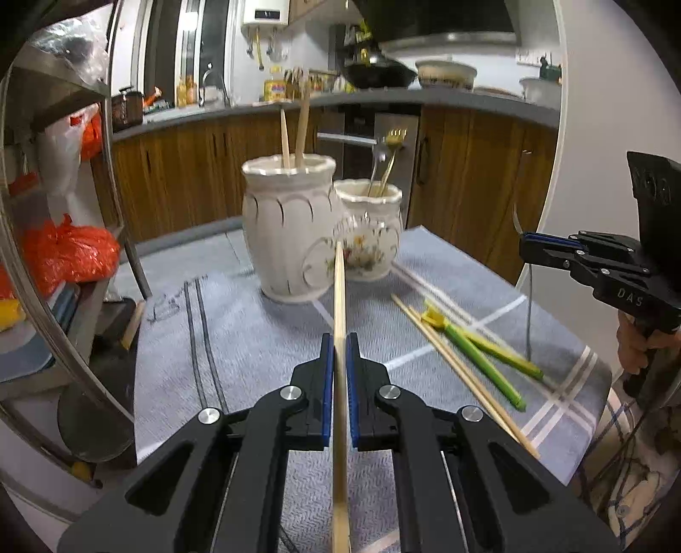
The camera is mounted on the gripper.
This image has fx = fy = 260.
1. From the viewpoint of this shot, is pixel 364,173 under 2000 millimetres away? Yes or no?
yes
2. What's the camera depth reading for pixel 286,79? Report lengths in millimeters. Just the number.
1492
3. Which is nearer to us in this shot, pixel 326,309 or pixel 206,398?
pixel 206,398
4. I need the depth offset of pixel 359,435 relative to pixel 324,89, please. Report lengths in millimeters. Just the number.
-1479
